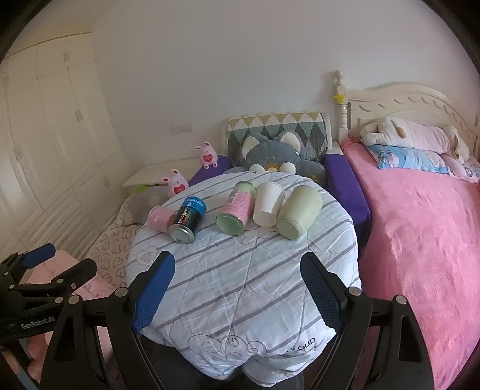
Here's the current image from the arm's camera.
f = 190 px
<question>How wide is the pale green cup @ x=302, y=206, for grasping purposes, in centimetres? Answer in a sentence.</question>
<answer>To grasp the pale green cup @ x=302, y=206, the gripper must open about 6.9 cm.</answer>
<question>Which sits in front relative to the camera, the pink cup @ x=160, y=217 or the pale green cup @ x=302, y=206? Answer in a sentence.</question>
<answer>Weighing the pink cup @ x=160, y=217 against the pale green cup @ x=302, y=206 for camera distance, the nearer is the pale green cup.</answer>
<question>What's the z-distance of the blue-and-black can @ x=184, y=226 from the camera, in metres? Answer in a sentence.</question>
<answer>The blue-and-black can @ x=184, y=226 lies at roughly 0.389 m from the camera.</answer>
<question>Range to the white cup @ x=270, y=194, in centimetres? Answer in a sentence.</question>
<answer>In this image, the depth of the white cup @ x=270, y=194 is roughly 41.0 cm.</answer>
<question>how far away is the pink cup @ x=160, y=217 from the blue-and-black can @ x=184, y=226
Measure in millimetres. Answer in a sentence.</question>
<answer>The blue-and-black can @ x=184, y=226 and the pink cup @ x=160, y=217 sit about 93 mm from each other.</answer>
